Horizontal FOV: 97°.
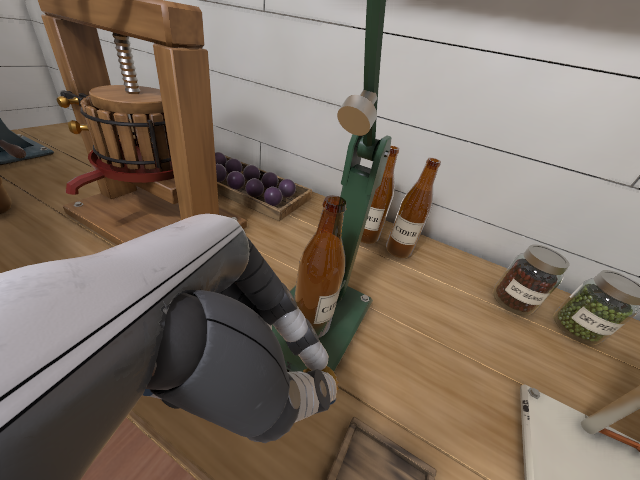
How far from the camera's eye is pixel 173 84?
373 millimetres

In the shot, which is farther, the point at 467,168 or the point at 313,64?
the point at 313,64

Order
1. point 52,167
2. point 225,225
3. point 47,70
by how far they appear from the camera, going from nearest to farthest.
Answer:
point 225,225 → point 52,167 → point 47,70

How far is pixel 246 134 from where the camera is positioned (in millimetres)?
858

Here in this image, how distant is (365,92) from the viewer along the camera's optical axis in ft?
0.88

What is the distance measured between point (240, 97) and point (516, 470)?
3.078 feet

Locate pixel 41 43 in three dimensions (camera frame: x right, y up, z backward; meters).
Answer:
(-1.108, 0.782, -1.138)

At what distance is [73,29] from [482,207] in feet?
2.67

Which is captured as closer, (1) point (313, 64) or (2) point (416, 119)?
(2) point (416, 119)

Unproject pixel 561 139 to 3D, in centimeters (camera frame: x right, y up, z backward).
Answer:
(43.8, 18.2, -51.9)

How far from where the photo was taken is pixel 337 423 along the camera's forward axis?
345mm

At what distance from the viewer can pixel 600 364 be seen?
477 mm

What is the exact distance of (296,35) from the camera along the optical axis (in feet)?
2.15

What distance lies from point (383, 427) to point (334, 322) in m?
0.15

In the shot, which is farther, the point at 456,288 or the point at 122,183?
the point at 122,183

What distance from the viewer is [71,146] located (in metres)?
0.82

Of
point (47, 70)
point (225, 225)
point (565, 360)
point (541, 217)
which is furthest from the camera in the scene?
point (47, 70)

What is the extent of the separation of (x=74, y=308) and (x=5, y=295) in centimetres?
1.2

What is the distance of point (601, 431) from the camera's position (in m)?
0.36

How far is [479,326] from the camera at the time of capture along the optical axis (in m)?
0.50

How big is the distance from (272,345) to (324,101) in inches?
27.55

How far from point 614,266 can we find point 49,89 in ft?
6.54

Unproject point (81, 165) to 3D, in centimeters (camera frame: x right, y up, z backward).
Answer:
(-62.1, 19.4, -74.5)
